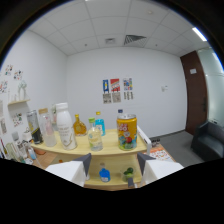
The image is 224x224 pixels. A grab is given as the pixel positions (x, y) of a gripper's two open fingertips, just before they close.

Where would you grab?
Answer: [[94, 170], [112, 169]]

